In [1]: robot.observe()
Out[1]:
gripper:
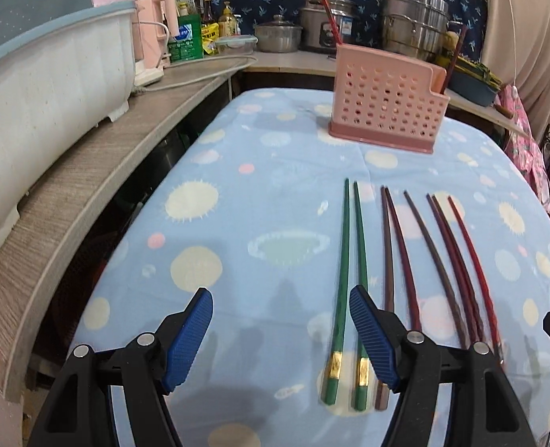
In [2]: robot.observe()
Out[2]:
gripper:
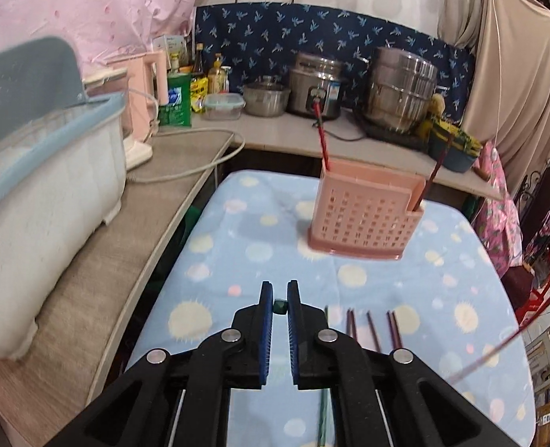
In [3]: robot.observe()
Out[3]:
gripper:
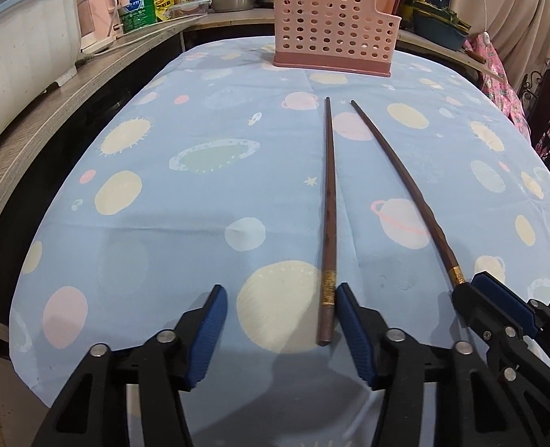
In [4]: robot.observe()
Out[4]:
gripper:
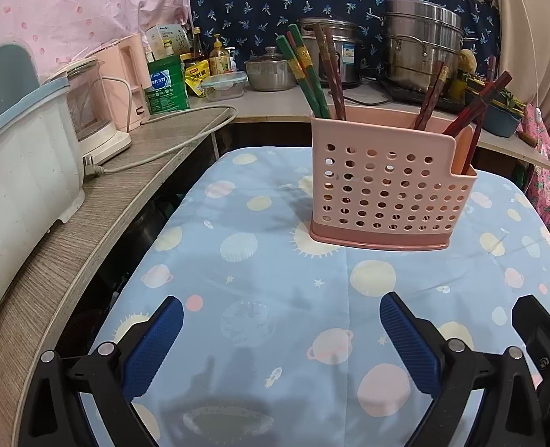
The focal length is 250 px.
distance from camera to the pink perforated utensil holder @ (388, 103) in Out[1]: 29 cm
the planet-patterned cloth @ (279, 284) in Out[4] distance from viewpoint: 24 cm
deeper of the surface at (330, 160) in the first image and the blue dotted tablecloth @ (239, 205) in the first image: The surface at (330, 160) in the first image
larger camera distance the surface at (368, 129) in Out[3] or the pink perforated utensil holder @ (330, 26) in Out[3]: The pink perforated utensil holder @ (330, 26) in Out[3]
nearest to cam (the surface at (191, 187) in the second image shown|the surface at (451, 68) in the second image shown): The surface at (191, 187) in the second image shown
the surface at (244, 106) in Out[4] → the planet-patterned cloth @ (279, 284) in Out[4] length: 53 cm
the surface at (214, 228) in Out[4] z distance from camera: 31 cm
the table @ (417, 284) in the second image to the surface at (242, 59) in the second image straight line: 119 cm
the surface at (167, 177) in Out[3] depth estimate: 18 cm
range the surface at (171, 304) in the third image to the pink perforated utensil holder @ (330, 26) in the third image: 36 cm
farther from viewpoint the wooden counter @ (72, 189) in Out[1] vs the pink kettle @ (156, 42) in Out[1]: The pink kettle
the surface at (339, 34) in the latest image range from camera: 60 cm
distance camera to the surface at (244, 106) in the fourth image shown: 61 cm
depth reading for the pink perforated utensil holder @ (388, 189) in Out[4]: 22 cm
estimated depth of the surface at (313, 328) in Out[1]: 17 cm
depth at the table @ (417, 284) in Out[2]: 37 cm
